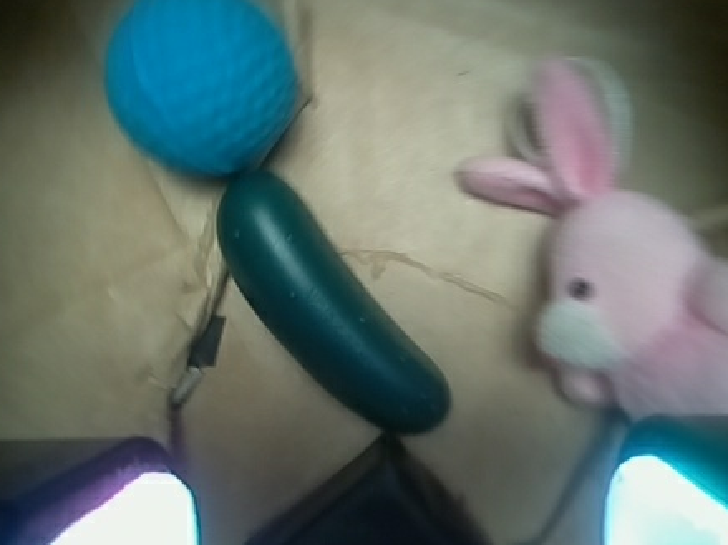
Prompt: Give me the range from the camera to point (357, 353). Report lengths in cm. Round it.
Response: 12 cm.

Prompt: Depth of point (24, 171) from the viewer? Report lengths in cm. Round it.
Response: 14 cm.

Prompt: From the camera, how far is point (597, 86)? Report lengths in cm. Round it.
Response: 12 cm.

